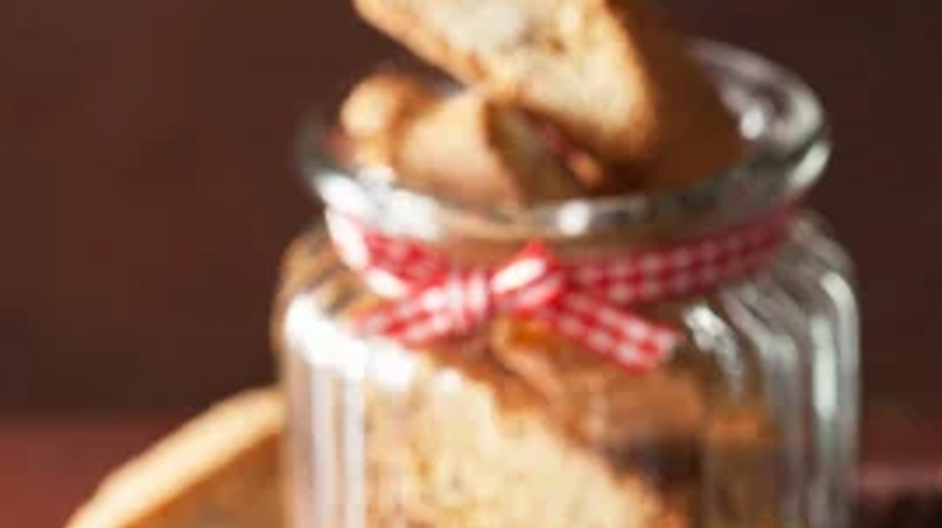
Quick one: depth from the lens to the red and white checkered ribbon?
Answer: Maybe 70.5 centimeters.
